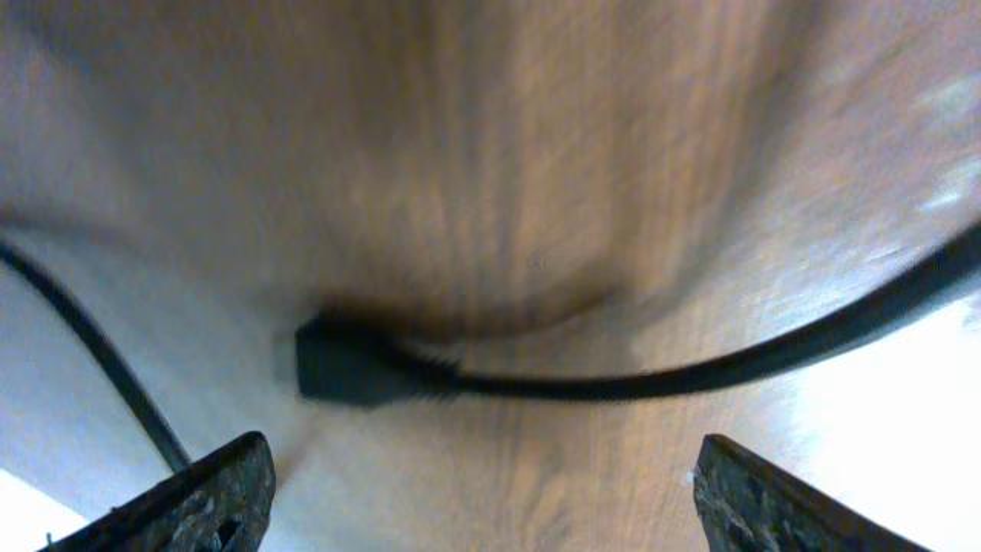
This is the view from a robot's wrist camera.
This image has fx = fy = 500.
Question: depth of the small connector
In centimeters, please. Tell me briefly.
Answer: Around 13.2 centimetres.

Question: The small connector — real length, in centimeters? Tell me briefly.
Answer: That's around 4.4 centimetres.

